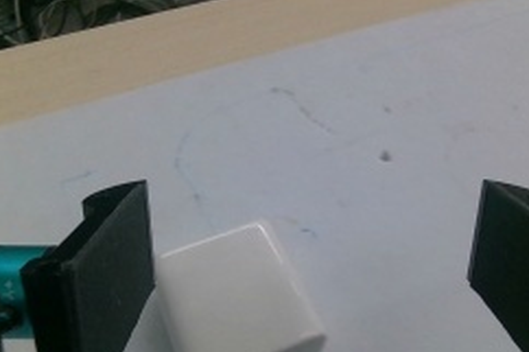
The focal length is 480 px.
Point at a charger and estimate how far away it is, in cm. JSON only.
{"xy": [243, 326], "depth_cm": 14.8}
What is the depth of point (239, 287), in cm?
15.5
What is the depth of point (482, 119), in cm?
23.6
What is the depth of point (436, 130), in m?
0.230
